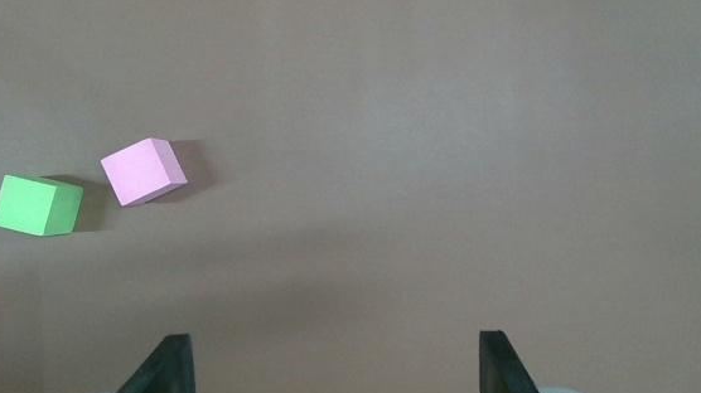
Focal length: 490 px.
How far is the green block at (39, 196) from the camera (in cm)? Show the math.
True span ≈ 6.6 cm
Edge pixels: (30, 234), (44, 177)
Span in the image = √((44 − 30)² + (234 − 177)²) = 59 px
Depth = focal length × true span / span in the image = 490 × 6.6 / 59 = 54.8 cm
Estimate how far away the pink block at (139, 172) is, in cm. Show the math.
True span ≈ 7.6 cm
Edge pixels: (113, 185), (174, 156)
Span in the image = √((174 − 113)² + (185 − 156)²) = 68 px
Depth = focal length × true span / span in the image = 490 × 7.6 / 68 = 54.8 cm
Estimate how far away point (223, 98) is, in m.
0.622
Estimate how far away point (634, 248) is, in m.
0.628
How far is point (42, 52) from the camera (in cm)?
61.8
